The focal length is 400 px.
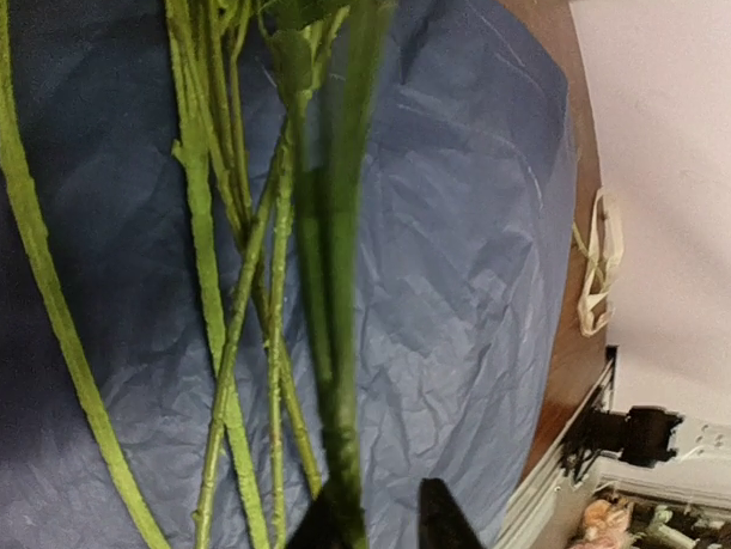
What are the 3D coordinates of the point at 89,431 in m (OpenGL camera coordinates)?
(-0.096, -0.053, -0.109)

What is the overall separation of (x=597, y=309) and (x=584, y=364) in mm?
98

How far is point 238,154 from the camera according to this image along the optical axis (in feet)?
0.461

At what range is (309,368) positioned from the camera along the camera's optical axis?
175mm

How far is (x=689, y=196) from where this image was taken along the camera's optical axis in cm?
53.4

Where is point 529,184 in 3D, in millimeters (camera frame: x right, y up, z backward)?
(101, 56, -231)

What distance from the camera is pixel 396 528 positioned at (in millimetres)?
216

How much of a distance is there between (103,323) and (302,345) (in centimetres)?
8.6

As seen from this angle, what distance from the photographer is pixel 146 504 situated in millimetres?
119

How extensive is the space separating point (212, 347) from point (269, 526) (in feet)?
0.295

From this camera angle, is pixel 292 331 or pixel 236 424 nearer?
pixel 236 424

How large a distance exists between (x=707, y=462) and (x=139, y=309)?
929 mm

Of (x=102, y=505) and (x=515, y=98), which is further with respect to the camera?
(x=515, y=98)

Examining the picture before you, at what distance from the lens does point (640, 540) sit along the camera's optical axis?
0.612 meters

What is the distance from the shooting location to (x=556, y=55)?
0.466m

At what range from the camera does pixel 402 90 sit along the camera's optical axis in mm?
207

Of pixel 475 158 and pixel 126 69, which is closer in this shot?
pixel 126 69

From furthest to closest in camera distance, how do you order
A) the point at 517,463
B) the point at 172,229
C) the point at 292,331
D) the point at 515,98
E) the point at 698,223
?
1. the point at 698,223
2. the point at 517,463
3. the point at 515,98
4. the point at 292,331
5. the point at 172,229

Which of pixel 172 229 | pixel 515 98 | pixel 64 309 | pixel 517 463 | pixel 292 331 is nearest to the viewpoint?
pixel 64 309

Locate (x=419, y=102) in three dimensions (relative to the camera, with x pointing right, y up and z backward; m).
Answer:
(0.030, 0.097, -0.212)

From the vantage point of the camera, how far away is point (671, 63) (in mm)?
507

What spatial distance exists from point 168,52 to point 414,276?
0.523 feet

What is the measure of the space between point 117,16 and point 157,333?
121 millimetres
